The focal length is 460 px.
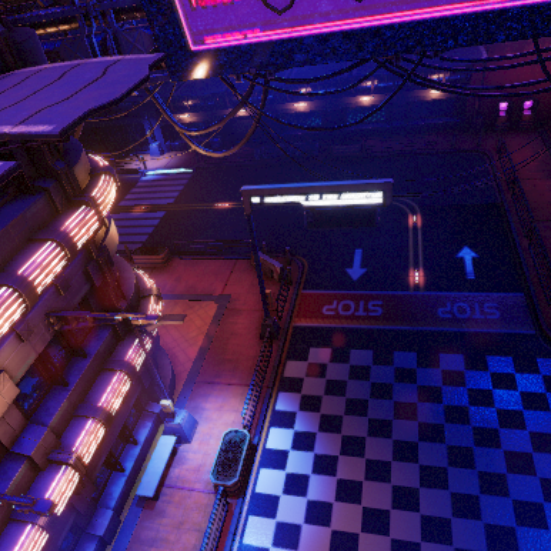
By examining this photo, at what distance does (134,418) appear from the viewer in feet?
55.6

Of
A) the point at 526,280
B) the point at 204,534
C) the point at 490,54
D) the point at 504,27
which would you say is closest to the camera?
the point at 204,534

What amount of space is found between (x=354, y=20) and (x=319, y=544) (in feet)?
51.0

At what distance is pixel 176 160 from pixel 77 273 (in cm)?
2998

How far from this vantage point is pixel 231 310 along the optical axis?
2327 cm

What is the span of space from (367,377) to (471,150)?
22696 mm

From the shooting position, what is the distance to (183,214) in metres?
33.2

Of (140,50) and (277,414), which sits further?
(277,414)

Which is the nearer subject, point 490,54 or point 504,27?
point 504,27

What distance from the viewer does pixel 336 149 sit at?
3667 centimetres

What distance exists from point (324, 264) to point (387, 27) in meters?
13.2

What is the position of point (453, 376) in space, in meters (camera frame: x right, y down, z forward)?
(7.11, 4.16, 18.27)

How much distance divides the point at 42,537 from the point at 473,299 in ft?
64.9

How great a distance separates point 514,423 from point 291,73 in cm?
2835

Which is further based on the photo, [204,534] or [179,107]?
[179,107]

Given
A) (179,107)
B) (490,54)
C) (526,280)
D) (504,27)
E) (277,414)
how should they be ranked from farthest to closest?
(179,107) > (490,54) > (526,280) > (277,414) > (504,27)

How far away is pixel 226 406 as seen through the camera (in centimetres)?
1813

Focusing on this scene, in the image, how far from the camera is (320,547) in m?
13.2

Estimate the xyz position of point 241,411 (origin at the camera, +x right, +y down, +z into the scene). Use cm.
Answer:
(-126, 510, 1626)

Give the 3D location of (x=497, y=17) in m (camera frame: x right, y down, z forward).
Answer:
(5.91, -6.72, 13.83)

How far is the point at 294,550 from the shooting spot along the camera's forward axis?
1323cm

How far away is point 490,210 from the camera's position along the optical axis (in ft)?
92.2

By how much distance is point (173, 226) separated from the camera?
32.0m
